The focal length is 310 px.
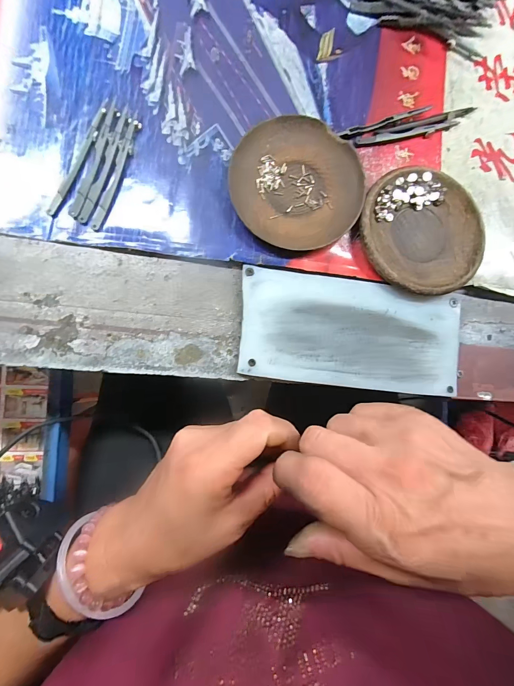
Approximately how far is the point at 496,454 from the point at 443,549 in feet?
3.345

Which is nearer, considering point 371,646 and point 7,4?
point 371,646

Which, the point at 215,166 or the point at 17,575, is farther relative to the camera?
the point at 215,166

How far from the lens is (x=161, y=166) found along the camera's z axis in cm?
27.0

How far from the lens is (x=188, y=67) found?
0.277 meters

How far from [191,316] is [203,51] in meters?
0.235

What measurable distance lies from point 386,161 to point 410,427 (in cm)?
25.5

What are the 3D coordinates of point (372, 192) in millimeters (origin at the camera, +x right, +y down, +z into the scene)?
(101, -131, 273)

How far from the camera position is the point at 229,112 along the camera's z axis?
279 mm

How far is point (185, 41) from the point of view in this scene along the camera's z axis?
0.277 meters

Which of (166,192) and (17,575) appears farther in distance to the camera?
(166,192)

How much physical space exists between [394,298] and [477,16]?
0.928 ft

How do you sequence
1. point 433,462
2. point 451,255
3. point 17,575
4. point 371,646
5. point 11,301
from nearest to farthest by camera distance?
point 433,462, point 17,575, point 371,646, point 11,301, point 451,255

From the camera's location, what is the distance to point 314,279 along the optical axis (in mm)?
274

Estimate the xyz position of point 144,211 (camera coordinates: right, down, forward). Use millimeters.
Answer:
(-96, -111, 267)

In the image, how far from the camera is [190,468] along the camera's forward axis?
0.165 m

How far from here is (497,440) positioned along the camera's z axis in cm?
90.9

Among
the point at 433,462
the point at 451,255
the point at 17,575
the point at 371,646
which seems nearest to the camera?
the point at 433,462

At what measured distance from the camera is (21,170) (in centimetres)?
25.9

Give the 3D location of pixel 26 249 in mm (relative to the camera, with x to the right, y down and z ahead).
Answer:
(-188, -76, 257)

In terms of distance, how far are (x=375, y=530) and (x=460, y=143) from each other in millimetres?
351

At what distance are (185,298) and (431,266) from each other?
0.221 metres

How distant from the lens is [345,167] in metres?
0.275
